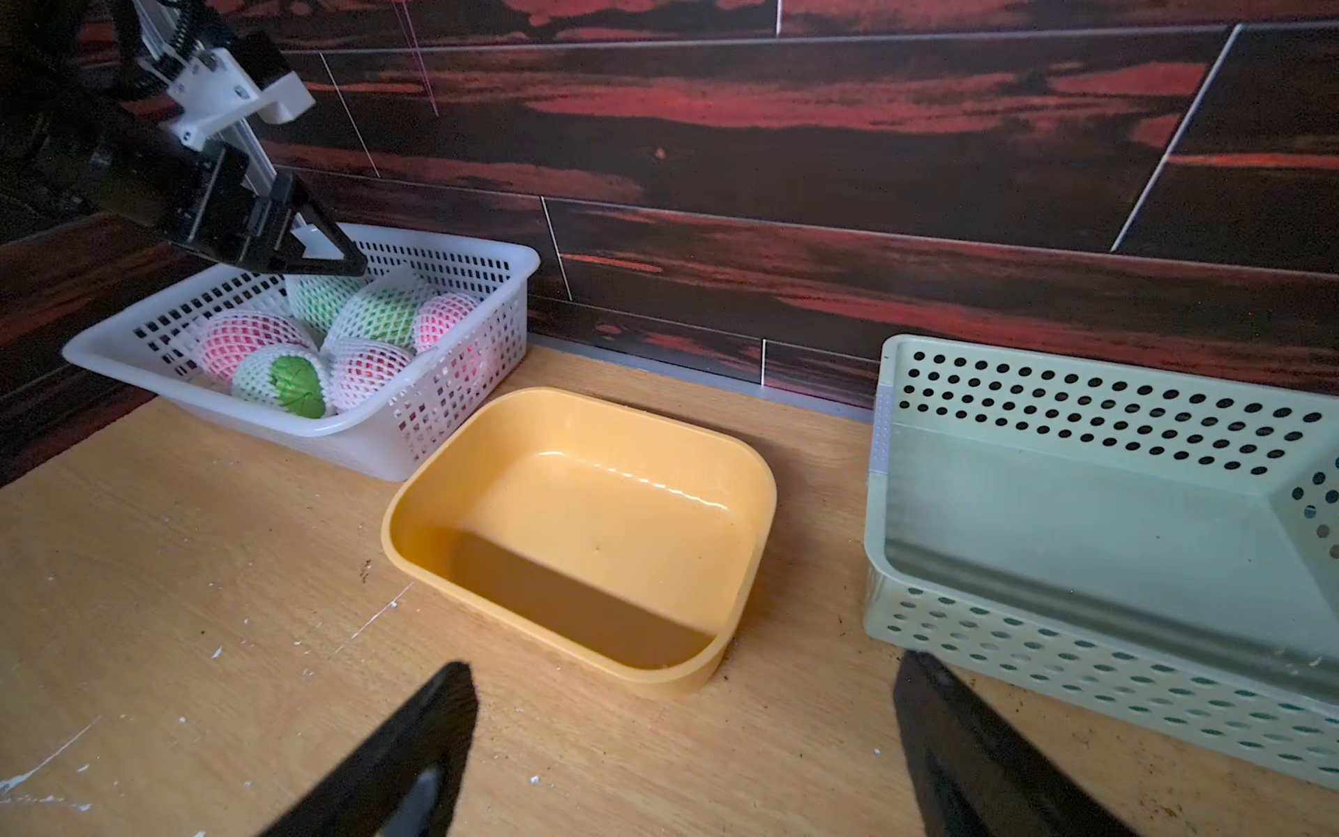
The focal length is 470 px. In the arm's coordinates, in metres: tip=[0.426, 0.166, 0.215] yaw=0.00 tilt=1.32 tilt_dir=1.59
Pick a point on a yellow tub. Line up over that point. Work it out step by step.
Yellow tub: at (579, 406)
Going straight down, the gripper lands: below the image
Offset right in the image ≈ -0.092 m
Offset up in the image ≈ 0.250 m
Image right, in the arm's axes = (cos(yaw), sin(yaw)) = (cos(0.00), sin(0.00)) = (1.000, 0.000)
Image up, in the arm's axes = (-sin(yaw), cos(yaw)) = (0.000, 1.000)
Move = offset right · image right + offset up · image up = -0.092 · (1.000, 0.000) + 0.250 · (0.000, 1.000) = (-0.092, 0.250) m
Target = tip + move = (0.426, 0.166) + (-0.092, 0.250) = (0.334, 0.416) m
Length of the move = √((-0.092)² + 0.250²) = 0.266 m
Lined up before moving (within 0.02 m)? 0.266 ≥ 0.02, so no
